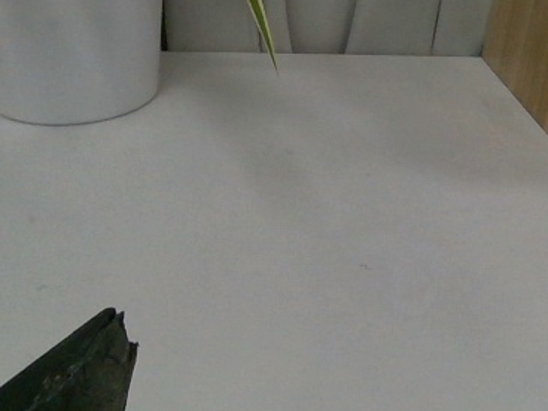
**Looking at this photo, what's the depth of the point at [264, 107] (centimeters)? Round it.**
53 centimeters

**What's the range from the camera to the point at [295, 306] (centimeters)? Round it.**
31 centimeters

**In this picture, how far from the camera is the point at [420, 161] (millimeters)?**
448 millimeters

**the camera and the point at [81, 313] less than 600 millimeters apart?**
yes

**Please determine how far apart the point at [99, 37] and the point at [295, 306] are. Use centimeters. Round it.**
26 centimeters

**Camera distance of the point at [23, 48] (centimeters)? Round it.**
43 centimeters

